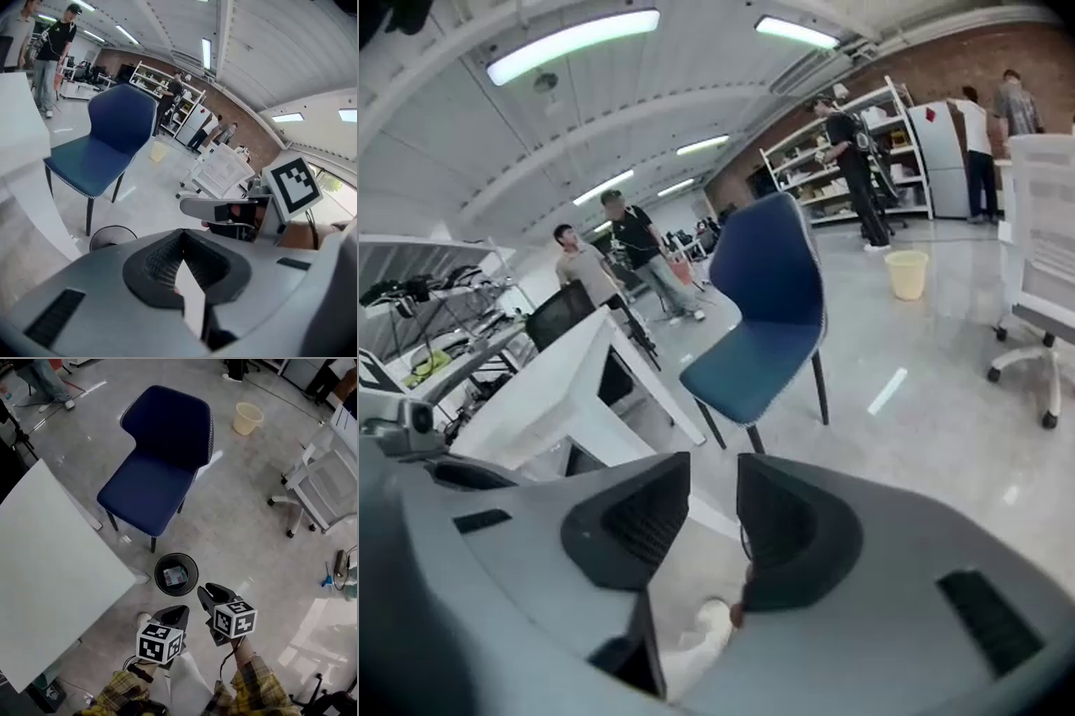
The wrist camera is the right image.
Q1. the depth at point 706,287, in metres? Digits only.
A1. 3.558

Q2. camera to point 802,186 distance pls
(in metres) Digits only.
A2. 3.352

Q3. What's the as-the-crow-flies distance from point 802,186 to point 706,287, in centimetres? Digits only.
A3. 291.3

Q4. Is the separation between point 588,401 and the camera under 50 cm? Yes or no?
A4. Yes

